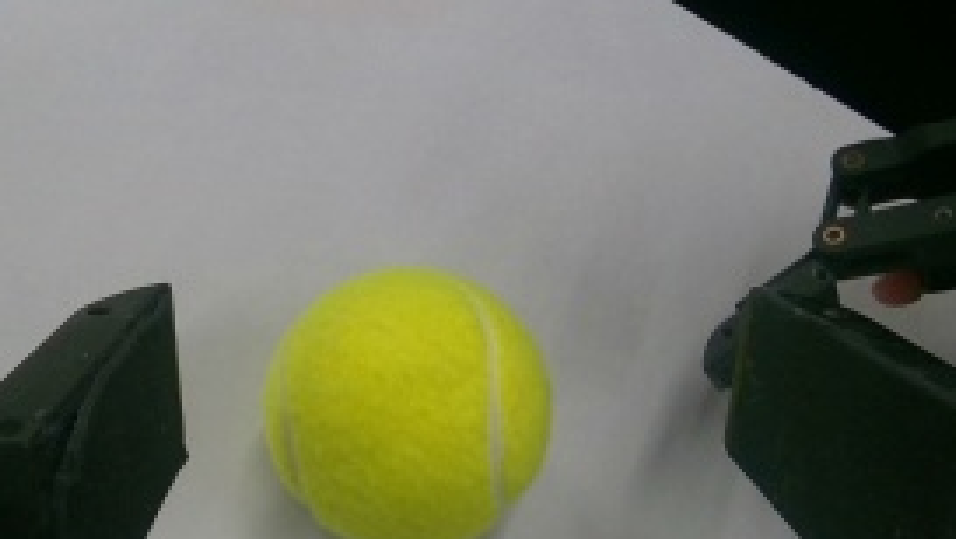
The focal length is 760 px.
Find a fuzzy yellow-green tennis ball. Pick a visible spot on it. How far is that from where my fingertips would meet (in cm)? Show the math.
Where the fingertips would meet: at (446, 335), depth ≈ 11.2 cm
Fuzzy yellow-green tennis ball: at (411, 411), depth ≈ 15.0 cm
Ahead = object depth − fingertip depth = 15.0 − 11.2 = 3.8 cm
Right of the fingertips ≈ -0.3 cm
Down from the fingertips ≈ 1.6 cm
Straight-line distance = √(ahead² + right² + down²) = √(3.8² + (-0.3)² + 1.6²) = 4.1 cm
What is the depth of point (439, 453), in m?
0.15
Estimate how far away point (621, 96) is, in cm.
31.0
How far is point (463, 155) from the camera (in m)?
0.27
